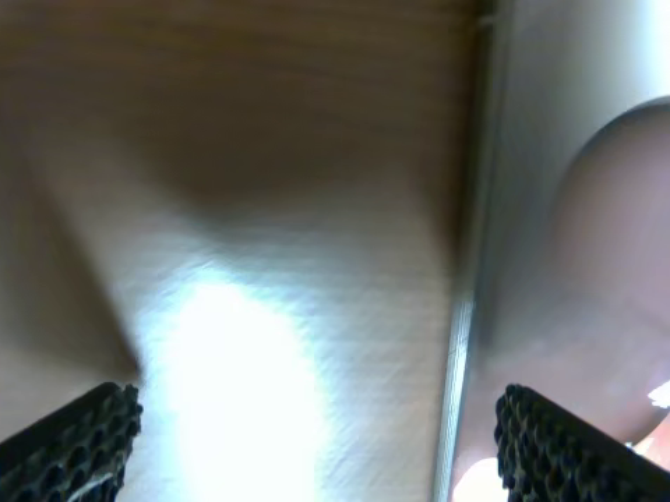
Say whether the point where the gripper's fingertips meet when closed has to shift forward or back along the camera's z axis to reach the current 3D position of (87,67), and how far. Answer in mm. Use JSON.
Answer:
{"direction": "back", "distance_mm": 23}

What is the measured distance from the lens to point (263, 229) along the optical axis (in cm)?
9.1

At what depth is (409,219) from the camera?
0.319 feet

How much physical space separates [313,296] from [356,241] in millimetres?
15

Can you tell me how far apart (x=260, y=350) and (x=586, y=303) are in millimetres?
82

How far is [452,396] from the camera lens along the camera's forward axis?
122 mm

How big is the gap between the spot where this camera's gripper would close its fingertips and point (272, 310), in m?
0.02

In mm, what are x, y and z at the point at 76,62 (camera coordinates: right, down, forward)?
(-42, -31, 71)

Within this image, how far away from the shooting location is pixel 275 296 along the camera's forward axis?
0.10 metres

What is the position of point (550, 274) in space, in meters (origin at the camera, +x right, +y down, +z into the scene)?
(0.051, 0.006, 0.110)

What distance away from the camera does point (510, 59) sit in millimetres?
88

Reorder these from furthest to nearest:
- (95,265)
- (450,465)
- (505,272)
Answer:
(450,465) → (505,272) → (95,265)

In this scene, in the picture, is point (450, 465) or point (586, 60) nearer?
point (586, 60)

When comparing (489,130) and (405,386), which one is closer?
(489,130)

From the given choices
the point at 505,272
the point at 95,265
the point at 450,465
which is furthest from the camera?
the point at 450,465

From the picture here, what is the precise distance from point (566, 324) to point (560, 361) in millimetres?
12

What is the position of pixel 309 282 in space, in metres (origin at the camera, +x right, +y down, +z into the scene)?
(-0.006, 0.007, 0.098)

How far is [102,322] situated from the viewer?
91 millimetres

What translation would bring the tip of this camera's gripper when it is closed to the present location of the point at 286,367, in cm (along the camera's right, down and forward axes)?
(-0.7, -0.7, 1.1)

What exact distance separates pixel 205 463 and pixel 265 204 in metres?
0.07

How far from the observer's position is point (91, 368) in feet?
0.31

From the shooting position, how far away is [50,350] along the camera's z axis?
0.297 feet

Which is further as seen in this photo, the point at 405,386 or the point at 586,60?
the point at 405,386

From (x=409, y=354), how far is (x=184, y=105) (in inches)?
3.00

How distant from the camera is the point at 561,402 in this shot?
0.13m

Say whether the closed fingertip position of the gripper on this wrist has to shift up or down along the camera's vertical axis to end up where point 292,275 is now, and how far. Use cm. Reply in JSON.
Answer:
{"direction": "up", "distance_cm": 2.9}

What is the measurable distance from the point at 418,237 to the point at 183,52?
0.06m
